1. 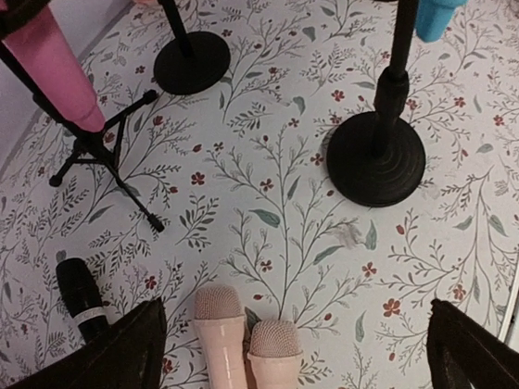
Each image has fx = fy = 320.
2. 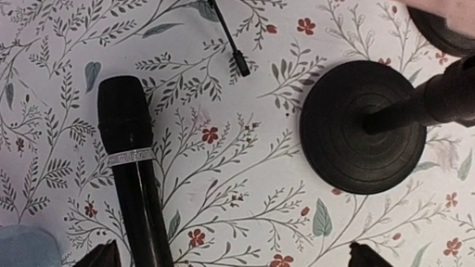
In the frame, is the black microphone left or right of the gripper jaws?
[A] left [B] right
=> A
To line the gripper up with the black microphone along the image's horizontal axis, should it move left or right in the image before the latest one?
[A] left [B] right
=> A
